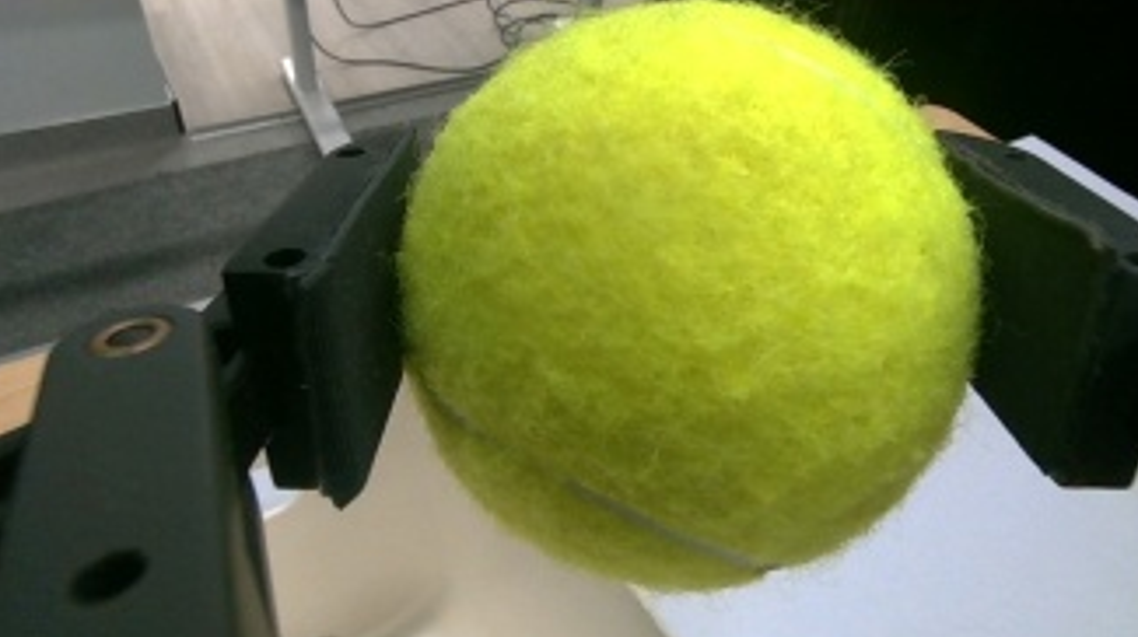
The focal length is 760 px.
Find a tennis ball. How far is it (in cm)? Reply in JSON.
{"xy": [688, 264], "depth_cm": 7.6}
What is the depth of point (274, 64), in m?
1.899
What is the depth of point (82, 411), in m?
0.062
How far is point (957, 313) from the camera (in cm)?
8.5
